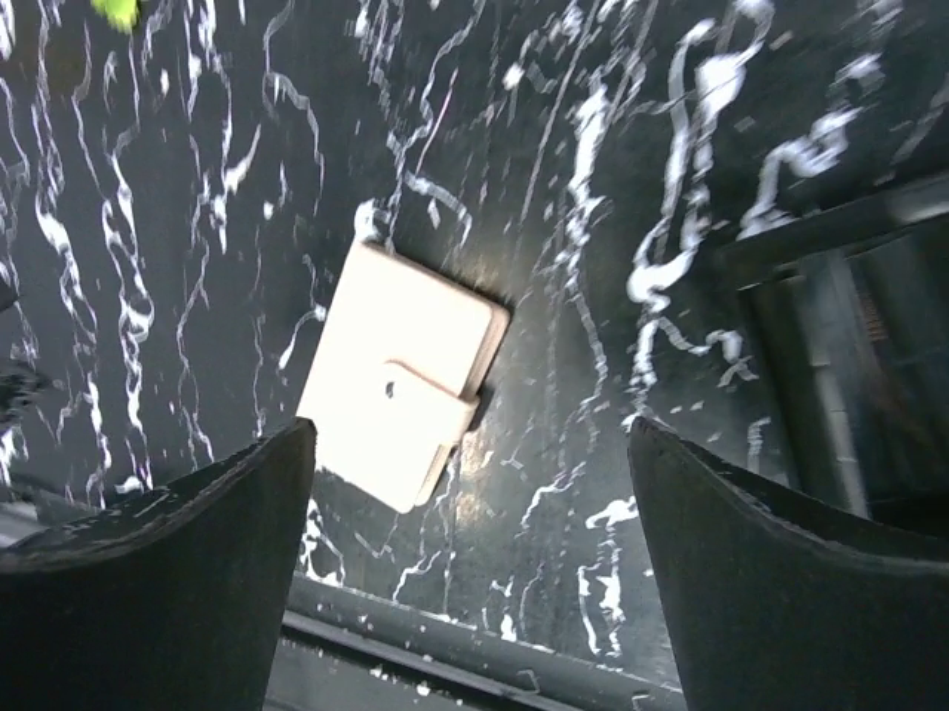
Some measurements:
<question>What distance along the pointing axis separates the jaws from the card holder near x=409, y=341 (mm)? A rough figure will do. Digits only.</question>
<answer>92</answer>
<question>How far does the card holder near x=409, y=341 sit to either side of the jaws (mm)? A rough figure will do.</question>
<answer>left: 29</answer>
